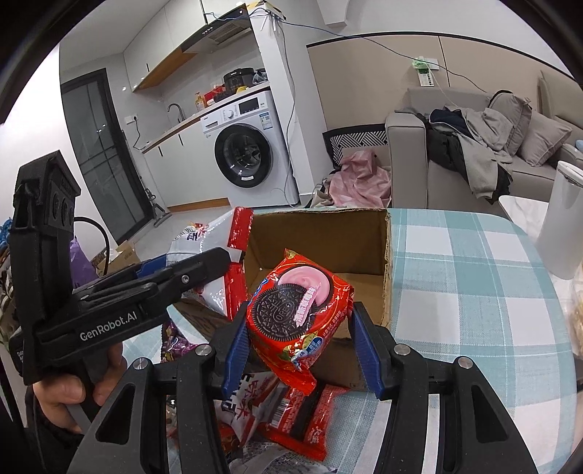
I'd like to know the width of the red Oreo cookie pack. I need it in meters. Leave out the unit. Answer: 0.044
Give me the range from the camera to the white bag. I need it in meters. Leave out the unit. Answer: 0.154
Work out how far the red Oreo cookie pack is from the camera's viewpoint. I need it in meters. Leave out the unit. Answer: 0.102
